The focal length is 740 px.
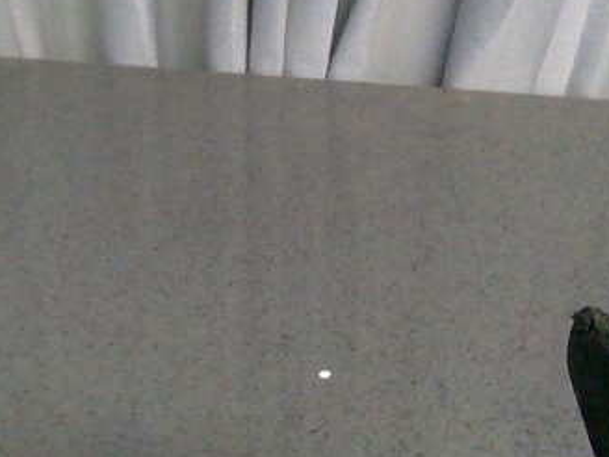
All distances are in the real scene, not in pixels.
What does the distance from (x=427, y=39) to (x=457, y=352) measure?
33.6 cm

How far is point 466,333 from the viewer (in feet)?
1.42

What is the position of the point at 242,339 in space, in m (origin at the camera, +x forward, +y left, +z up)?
(0.418, 0.035, -0.061)

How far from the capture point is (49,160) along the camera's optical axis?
1.809 feet

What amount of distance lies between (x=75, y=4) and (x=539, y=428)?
538 mm

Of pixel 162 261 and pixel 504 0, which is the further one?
pixel 504 0

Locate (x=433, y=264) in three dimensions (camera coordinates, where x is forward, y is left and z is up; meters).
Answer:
(0.478, -0.078, -0.021)

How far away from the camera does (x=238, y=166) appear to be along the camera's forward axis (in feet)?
1.83

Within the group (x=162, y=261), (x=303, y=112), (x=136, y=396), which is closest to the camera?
(x=136, y=396)

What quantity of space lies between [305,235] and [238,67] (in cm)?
24.8

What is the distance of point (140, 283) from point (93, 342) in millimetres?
54

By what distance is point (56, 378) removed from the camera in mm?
384

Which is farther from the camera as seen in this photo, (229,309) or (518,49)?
(518,49)

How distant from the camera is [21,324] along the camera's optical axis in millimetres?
412

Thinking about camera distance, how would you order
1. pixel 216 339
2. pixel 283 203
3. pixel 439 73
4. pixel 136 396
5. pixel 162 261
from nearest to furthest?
pixel 136 396, pixel 216 339, pixel 162 261, pixel 283 203, pixel 439 73

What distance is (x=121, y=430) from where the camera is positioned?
0.36 meters

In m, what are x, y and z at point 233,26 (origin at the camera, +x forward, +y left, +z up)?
(0.652, 0.064, 0.182)

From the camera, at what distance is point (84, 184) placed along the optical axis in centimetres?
52.6

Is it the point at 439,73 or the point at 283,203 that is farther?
the point at 439,73

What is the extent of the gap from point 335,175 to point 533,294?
0.540ft

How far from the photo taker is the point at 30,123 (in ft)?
1.95

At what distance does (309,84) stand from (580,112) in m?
0.23

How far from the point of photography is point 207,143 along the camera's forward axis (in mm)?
581
